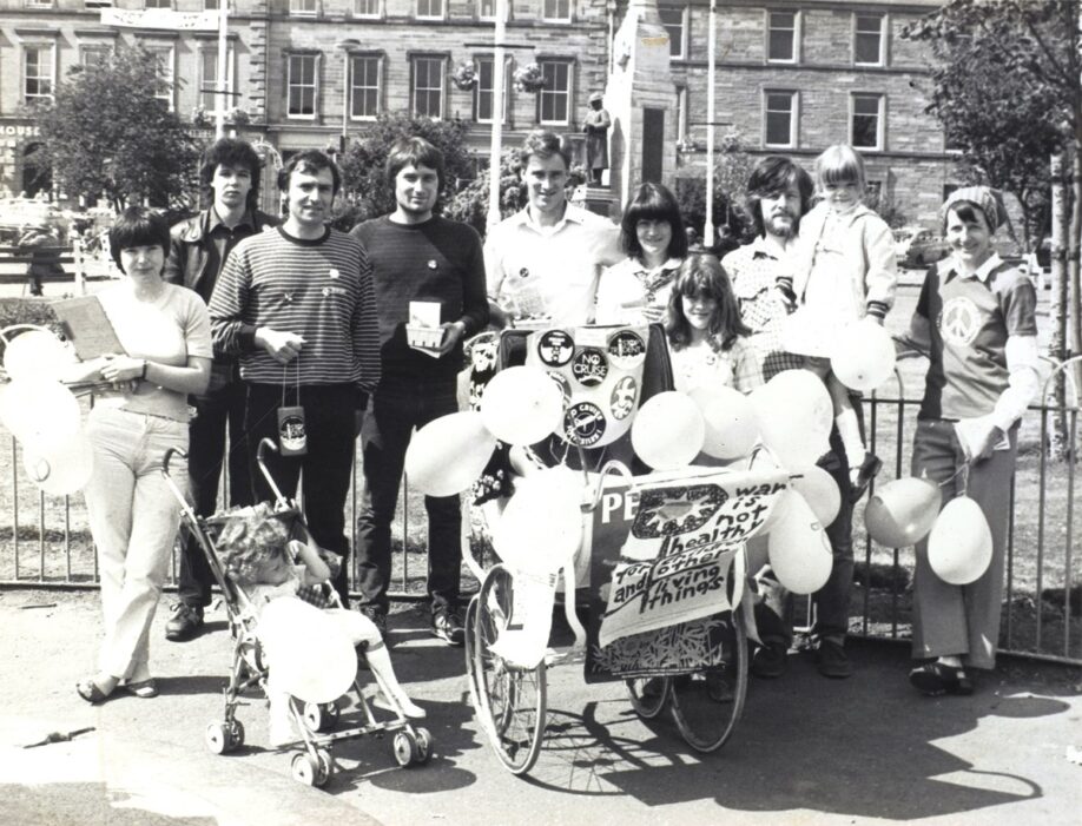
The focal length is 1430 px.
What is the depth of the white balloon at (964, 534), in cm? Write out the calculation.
Edge pixels: (959, 495), (959, 586)
Real span ≈ 34.5 cm
Span in pixels = 586 - 495 = 91 px
Distance from the camera = focal length * real span / span in pixels = 1430 * 34.5 / 91 = 542.1 cm
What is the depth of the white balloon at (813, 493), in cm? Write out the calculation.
Edge pixels: (804, 469), (838, 515)
Real span ≈ 21.5 cm
Span in pixels = sqrt((838 - 804)^2 + (515 - 469)^2) = 57 px
Distance from the camera = focal length * real span / span in pixels = 1430 * 21.5 / 57 = 539.4 cm
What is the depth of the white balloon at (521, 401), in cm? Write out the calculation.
Edge pixels: (480, 405), (563, 405)
Real span ≈ 28.2 cm
Span in pixels = 563 - 480 = 83 px
Distance from the camera = focal length * real span / span in pixels = 1430 * 28.2 / 83 = 485.9 cm
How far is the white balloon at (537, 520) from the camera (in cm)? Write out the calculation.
Edge pixels: (537, 471), (537, 573)
Real span ≈ 32.2 cm
Span in pixels = 573 - 471 = 102 px
Distance from the camera = focal length * real span / span in pixels = 1430 * 32.2 / 102 = 451.4 cm
